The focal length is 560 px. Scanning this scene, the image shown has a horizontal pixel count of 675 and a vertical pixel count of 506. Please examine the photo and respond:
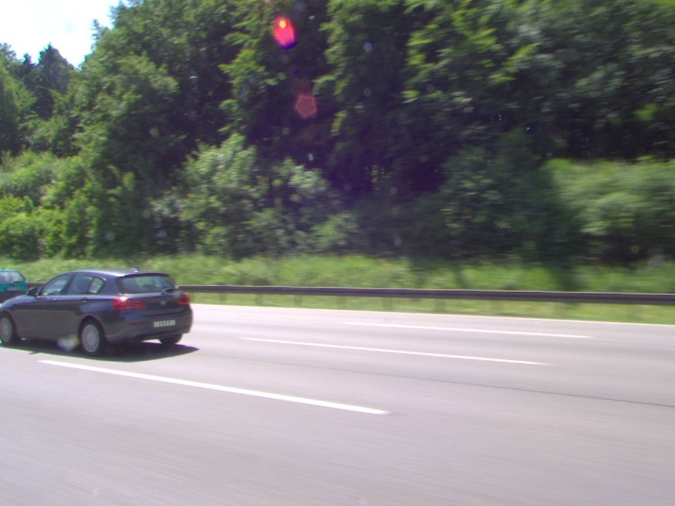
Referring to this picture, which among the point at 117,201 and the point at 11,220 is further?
the point at 11,220

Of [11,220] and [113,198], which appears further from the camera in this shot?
[11,220]

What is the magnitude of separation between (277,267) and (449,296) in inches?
432

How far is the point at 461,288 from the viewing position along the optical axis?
2196 cm

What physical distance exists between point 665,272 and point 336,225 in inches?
576

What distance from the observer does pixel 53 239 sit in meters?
40.7

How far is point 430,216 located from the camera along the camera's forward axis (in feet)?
83.4

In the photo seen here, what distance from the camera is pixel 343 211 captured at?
28710 millimetres

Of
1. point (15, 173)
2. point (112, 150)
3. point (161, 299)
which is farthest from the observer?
point (15, 173)

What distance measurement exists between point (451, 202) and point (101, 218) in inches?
993

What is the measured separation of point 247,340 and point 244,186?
857 inches

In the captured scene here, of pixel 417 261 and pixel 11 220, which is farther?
pixel 11 220

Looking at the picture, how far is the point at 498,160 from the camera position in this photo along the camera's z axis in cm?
2762

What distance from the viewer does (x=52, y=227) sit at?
4220cm

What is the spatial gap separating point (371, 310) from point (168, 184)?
24.8 metres

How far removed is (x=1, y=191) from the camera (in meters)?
53.2

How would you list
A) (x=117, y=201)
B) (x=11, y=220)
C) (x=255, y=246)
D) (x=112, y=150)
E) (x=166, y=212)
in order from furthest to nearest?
(x=11, y=220) > (x=112, y=150) > (x=117, y=201) > (x=166, y=212) > (x=255, y=246)

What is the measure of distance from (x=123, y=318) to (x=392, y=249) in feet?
59.7

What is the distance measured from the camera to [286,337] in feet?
38.5

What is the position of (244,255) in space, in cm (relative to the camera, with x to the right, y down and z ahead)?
(-505, 12, 3064)

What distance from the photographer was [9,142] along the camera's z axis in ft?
222

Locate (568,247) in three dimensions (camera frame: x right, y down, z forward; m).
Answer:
(8.87, -0.21, 21.27)

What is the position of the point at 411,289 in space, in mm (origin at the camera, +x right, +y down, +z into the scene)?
(3047, 1462, 22938)
